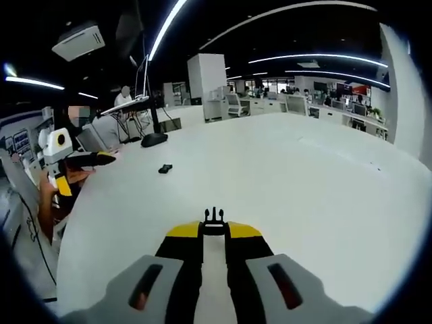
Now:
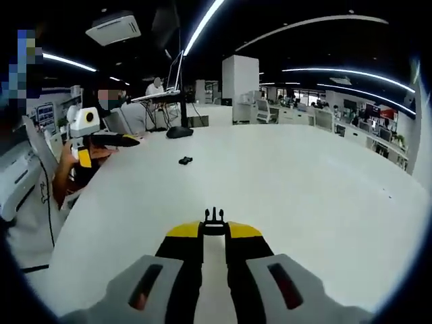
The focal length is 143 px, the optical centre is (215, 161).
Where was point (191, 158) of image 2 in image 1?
[171, 165]
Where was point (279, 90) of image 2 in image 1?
[247, 82]
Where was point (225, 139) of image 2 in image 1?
[201, 139]
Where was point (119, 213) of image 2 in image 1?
[109, 237]
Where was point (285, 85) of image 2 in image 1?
[253, 76]
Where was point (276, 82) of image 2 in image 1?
[243, 75]
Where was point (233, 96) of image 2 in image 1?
[201, 94]
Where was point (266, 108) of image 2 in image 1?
[237, 101]
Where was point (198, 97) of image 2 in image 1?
[167, 100]
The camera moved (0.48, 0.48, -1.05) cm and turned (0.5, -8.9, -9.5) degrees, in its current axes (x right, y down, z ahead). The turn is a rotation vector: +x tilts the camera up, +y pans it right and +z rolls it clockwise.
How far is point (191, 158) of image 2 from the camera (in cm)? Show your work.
Match in image 1: (171, 165)
Lens distortion: small
With the camera's turn undone = (171, 165) rotated by (-0.5, 8.9, 9.5) degrees = (194, 161)
Disparity in x = 194 - 191 = 3 px, too small to triangulate
Depth ≈ 31.9 cm
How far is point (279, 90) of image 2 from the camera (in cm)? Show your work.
Match in image 1: (247, 82)
Lens distortion: too large to triangulate
Depth ≈ 470.1 cm
